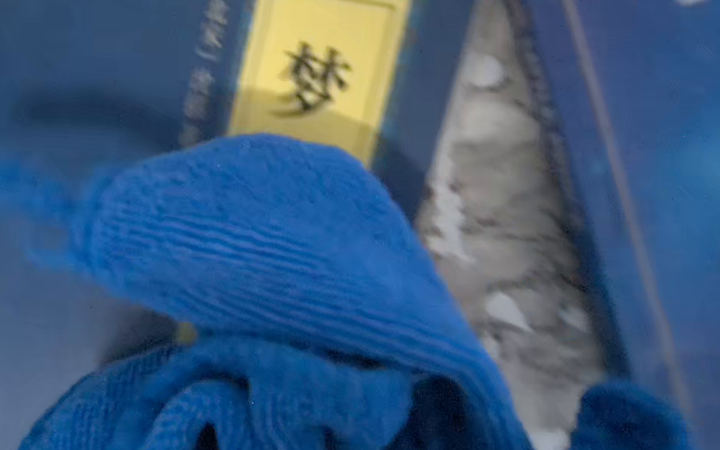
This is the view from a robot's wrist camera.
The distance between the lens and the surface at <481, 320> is 4.6 inches.
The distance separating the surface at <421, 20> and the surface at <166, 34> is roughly 2.2 inches.
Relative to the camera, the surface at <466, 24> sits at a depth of 4.4 inches.
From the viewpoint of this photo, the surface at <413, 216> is 4.4 inches away.
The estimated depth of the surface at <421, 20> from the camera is 4.4 inches.
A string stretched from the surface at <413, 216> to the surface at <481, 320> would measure 1.0 inches.
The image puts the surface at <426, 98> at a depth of 4.4 inches.
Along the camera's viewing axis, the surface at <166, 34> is 4.3 inches out.
